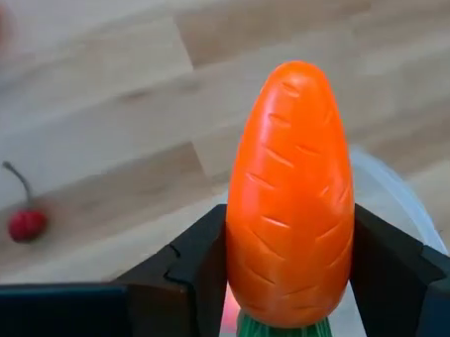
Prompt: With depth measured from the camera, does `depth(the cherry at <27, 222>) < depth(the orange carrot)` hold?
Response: No

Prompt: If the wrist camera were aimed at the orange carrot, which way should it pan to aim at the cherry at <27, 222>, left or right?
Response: Left

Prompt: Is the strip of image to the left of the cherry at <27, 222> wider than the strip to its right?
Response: No

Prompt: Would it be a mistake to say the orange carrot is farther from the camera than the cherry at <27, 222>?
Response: Yes

